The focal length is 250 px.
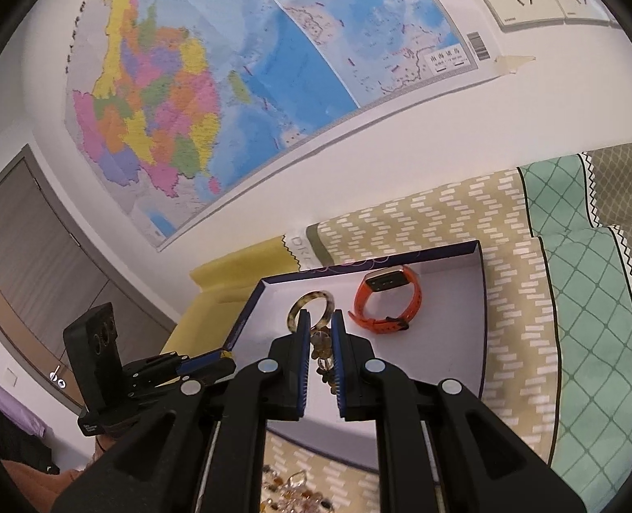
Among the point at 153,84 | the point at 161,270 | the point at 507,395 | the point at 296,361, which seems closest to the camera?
the point at 296,361

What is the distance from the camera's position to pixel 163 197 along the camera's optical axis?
1.581 feet

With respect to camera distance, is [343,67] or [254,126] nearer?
[343,67]

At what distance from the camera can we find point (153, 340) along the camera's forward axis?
1.254 meters

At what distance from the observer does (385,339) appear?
8.17 inches

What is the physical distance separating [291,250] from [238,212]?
0.403ft

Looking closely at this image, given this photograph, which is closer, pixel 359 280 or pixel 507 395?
pixel 507 395

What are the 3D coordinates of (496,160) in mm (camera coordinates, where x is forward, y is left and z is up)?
(198, -189, 100)

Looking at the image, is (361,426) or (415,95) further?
(415,95)

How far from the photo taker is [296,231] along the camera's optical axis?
1.257ft

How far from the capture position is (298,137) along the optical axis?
0.277 meters

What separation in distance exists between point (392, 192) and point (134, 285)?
1536 mm

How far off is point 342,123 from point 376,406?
263 mm

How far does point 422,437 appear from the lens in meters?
0.046

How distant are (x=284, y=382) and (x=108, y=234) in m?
1.361

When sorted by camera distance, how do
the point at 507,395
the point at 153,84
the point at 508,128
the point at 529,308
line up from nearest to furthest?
the point at 507,395, the point at 529,308, the point at 508,128, the point at 153,84

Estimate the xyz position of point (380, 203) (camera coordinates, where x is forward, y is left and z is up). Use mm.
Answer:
(301, -80, 66)

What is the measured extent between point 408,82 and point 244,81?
18.5cm

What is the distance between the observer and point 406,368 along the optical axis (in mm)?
177

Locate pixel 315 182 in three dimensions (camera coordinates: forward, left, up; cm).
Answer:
(32.0, 0.1, 9.7)

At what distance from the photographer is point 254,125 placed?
0.282 m

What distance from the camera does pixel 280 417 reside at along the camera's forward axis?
67mm

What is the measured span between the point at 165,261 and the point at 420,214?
0.837m
